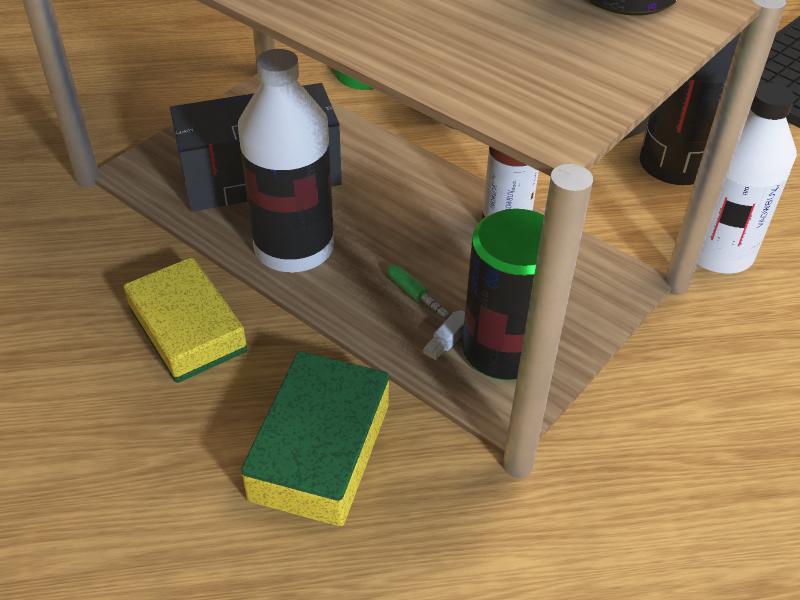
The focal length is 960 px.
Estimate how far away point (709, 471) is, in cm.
68.3
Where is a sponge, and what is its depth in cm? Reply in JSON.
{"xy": [317, 438], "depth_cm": 65.0}
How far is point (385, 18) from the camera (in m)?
0.595
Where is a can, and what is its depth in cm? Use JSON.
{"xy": [500, 290], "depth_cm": 65.7}
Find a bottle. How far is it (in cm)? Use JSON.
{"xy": [752, 183], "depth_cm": 74.9}
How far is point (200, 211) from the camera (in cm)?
85.6
